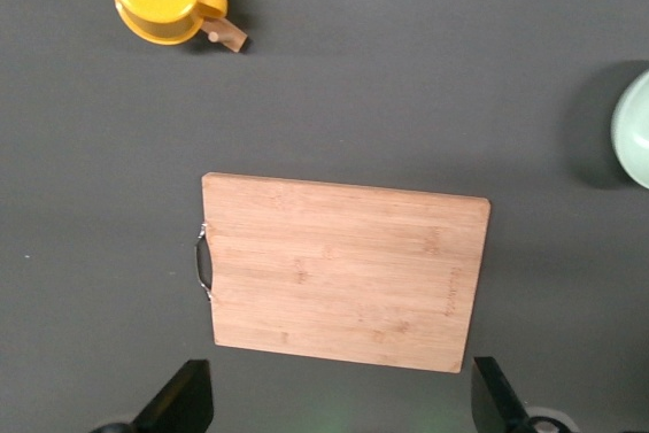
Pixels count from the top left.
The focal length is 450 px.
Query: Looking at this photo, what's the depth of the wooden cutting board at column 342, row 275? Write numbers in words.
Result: Fifty-four centimetres
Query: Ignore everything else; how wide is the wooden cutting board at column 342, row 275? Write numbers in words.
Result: Thirty-three centimetres
